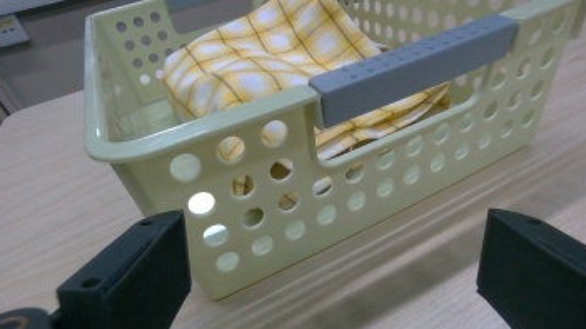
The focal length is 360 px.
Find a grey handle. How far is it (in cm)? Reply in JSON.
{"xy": [373, 82], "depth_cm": 11.0}
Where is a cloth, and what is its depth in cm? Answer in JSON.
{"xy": [296, 37], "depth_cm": 29.3}
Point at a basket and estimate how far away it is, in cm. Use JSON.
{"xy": [254, 232], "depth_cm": 13.9}
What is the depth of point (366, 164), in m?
0.146
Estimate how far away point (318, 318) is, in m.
0.142
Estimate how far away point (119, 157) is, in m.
0.094
